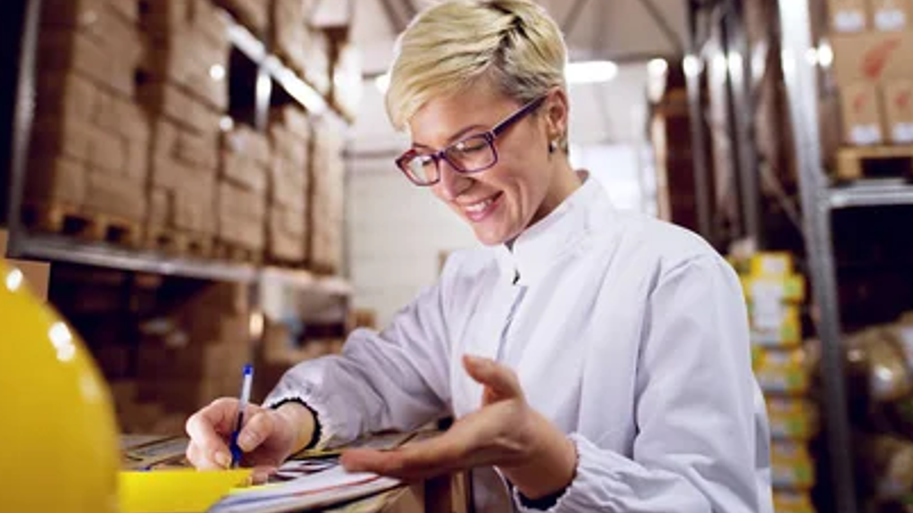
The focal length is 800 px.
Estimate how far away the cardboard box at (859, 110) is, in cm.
340.2
